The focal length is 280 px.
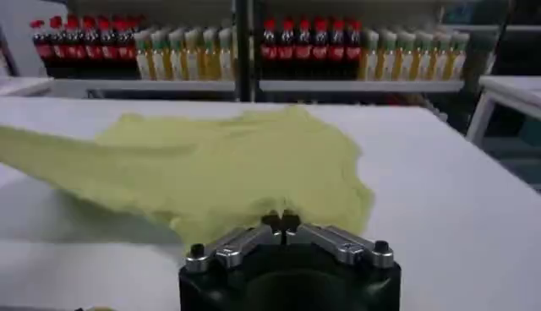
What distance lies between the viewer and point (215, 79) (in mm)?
1237

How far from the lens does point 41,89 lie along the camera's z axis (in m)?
0.952

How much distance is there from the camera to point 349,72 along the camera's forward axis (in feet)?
4.025

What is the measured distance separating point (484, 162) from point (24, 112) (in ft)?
3.283

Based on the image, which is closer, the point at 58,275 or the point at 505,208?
the point at 58,275

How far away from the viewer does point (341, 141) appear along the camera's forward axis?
0.534 m

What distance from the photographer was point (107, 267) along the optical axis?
28.1 cm

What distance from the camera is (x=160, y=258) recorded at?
29.2 centimetres

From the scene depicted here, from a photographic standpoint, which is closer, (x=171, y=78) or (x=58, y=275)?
(x=58, y=275)

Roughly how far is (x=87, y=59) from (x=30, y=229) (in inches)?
45.44

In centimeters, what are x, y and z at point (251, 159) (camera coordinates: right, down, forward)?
(-3.8, -0.3, 48.0)

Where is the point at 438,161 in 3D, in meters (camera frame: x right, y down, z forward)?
(0.287, 0.001, 0.485)

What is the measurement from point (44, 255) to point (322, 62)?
114.2 cm

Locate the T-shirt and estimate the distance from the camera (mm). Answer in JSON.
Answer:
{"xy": [229, 161], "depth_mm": 471}

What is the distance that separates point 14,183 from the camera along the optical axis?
1.339 feet

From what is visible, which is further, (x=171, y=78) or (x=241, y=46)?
(x=171, y=78)

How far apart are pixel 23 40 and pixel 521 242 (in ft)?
7.814

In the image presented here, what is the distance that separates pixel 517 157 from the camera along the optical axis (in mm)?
2074
